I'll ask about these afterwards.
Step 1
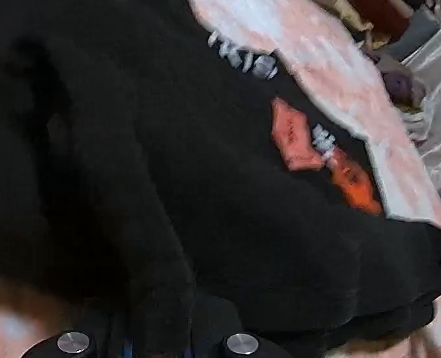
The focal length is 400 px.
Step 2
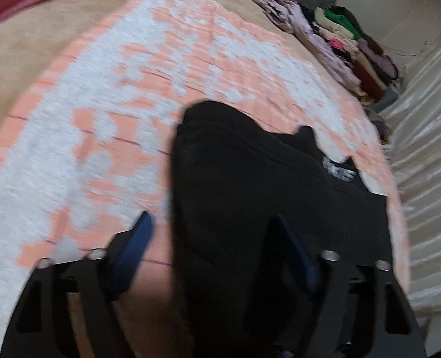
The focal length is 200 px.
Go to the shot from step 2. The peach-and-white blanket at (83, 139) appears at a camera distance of 11 cm.
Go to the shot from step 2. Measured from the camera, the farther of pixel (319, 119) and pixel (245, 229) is pixel (319, 119).
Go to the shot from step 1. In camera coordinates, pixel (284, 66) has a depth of 38 cm.
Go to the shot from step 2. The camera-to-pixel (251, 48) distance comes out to 30 cm.
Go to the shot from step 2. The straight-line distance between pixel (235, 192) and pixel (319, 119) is 28 cm.
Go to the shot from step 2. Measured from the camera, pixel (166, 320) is 9 cm away.
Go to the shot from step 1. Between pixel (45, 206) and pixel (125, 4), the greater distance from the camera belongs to pixel (125, 4).
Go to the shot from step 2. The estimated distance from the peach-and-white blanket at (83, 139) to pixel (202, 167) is 8 cm.
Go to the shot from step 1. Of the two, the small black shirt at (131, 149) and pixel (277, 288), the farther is pixel (277, 288).
